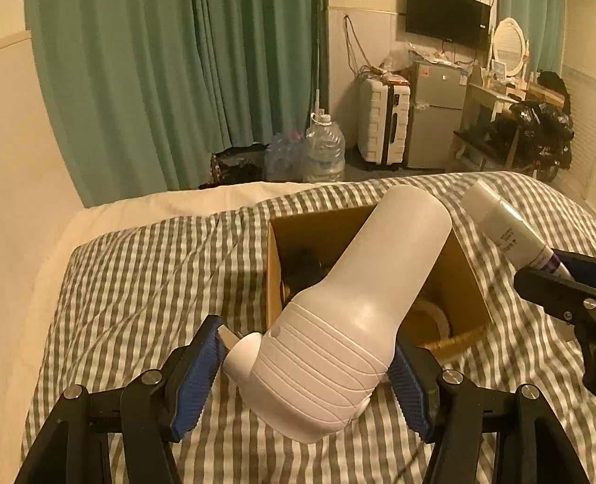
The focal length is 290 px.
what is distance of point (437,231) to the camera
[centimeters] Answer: about 10.6cm
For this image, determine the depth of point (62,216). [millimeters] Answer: about 552mm
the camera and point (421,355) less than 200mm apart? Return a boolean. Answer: true
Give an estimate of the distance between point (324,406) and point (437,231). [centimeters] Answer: about 7.8cm
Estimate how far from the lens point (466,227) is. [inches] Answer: about 15.9in
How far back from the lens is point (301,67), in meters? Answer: about 1.606m
